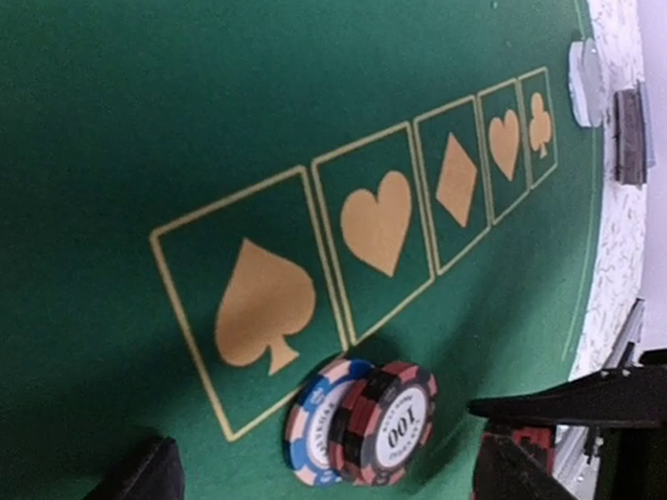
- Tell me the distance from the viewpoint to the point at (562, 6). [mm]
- Approximately 248 mm
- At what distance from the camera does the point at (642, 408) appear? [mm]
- Approximately 138 mm
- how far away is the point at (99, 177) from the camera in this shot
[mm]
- Approximately 80 mm
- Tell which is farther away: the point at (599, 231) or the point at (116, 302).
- The point at (599, 231)
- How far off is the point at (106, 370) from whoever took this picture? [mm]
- Approximately 85 mm
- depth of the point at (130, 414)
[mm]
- Approximately 90 mm
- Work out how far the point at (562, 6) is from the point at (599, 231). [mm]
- Approximately 179 mm
